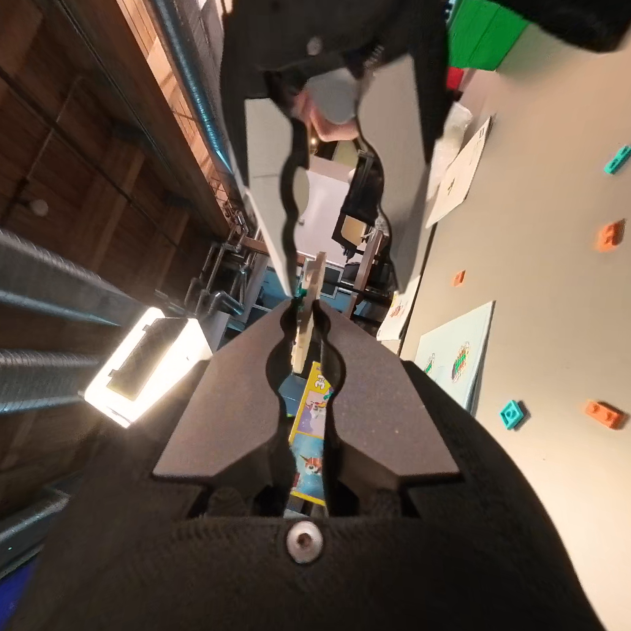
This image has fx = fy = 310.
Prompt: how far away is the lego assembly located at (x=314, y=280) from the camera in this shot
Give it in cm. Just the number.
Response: 13.6

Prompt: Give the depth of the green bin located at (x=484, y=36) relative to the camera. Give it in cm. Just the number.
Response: 51.3

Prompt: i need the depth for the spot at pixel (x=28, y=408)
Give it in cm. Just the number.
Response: 220.0

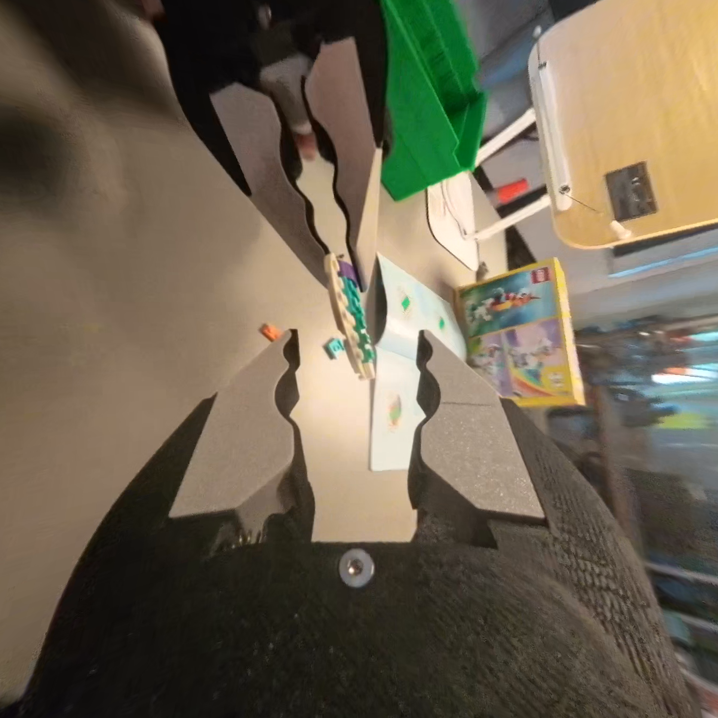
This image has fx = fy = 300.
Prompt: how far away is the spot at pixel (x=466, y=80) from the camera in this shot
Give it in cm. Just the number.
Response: 42.4

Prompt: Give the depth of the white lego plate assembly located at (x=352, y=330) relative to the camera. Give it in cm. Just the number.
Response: 13.6

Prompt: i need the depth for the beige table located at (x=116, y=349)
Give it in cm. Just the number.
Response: 16.9

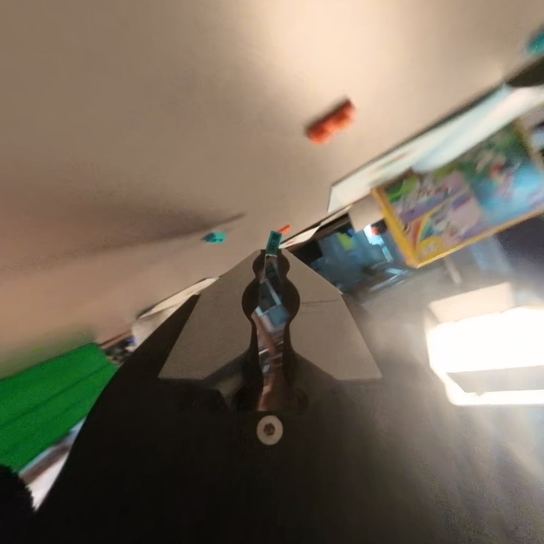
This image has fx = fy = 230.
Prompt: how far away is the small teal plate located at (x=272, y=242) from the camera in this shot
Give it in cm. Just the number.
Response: 14.7

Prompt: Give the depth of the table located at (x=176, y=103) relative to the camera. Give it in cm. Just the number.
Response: 4.6

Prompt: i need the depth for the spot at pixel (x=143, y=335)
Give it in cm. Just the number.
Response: 45.8

